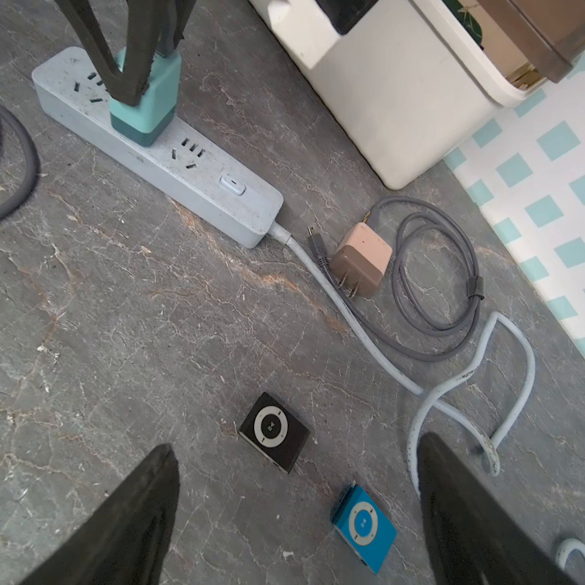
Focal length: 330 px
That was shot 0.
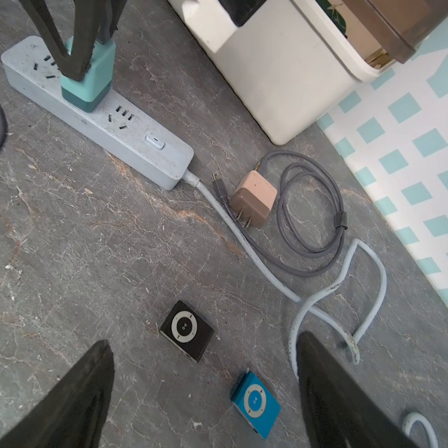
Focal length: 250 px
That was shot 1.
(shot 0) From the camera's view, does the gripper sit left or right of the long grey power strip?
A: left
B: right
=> B
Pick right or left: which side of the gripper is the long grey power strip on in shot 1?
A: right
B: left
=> B
